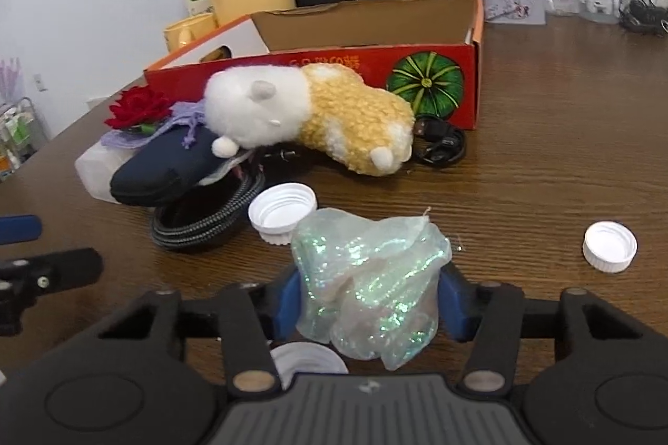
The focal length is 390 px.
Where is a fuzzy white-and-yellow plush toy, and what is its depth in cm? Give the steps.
Location: (313, 115)
Endpoints: (205, 86), (413, 133)
Span in the image = sqrt((413 - 205)^2 + (133 - 86)^2) = 213 px
True span: about 13.1 cm
Distance = focal length * true span / span in the image = 390 * 13.1 / 213 = 24.0 cm
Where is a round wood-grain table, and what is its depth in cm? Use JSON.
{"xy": [607, 140], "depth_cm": 26.6}
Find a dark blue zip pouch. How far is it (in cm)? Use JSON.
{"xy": [159, 173], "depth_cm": 20.4}
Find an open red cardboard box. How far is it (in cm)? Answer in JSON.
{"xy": [369, 64], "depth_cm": 28.6}
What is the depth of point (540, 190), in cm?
23.0
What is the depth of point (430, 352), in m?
0.146
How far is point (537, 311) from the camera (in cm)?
8.4
